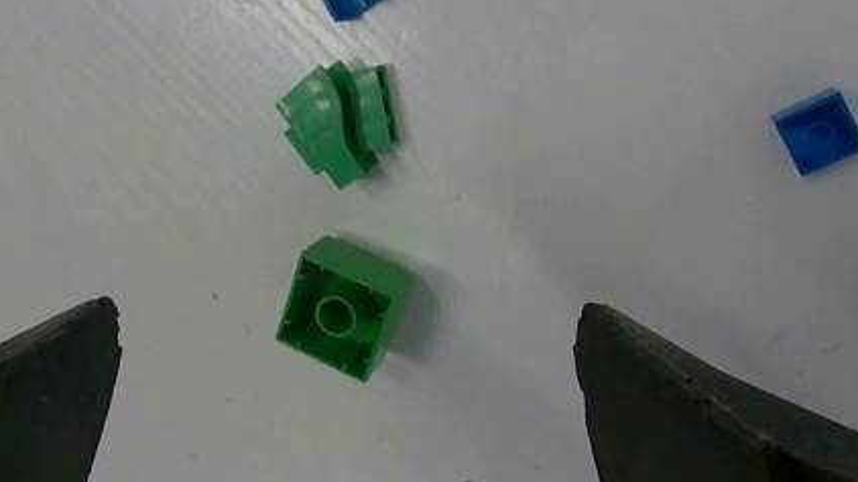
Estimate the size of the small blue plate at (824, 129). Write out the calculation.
Physical size: about 1.8 cm
Edges: (805, 101), (835, 164)
Apparent size = sqrt((835 - 805)^2 + (164 - 101)^2) = 70 px
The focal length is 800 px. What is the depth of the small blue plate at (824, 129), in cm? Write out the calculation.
Depth = focal length * physical size / apparent size = 800 * 1.8 / 70 = 20.6 cm
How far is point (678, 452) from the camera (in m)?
0.10
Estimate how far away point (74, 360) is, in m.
0.13
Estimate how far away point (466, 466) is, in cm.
26.3
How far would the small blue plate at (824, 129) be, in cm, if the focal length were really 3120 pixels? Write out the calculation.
Depth = focal length * physical size / apparent size = 3120 * 1.8 / 70 = 80.2 cm
